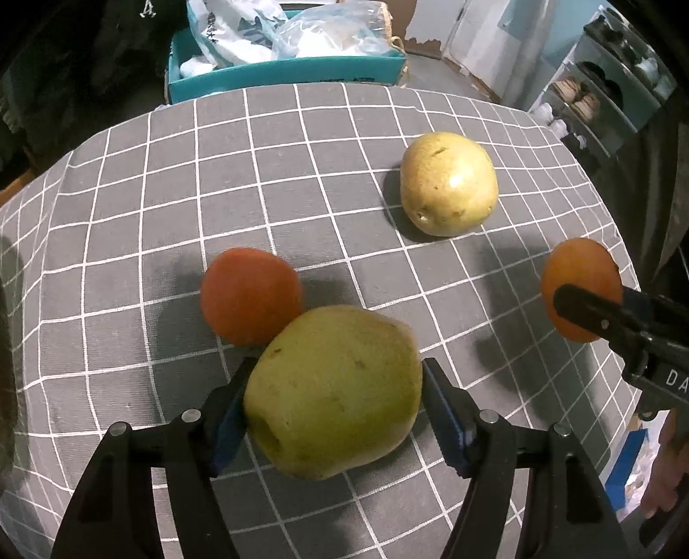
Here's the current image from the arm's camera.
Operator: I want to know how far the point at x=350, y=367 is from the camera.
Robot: 8.1 centimeters.
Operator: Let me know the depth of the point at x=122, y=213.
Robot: 13.1 centimeters.
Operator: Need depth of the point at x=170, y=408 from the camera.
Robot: 10.3 centimeters.
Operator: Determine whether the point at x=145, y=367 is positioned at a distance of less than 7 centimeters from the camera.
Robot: No.
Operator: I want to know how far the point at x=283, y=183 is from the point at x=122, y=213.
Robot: 11.3 centimeters.
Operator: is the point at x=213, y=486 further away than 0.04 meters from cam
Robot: Yes.
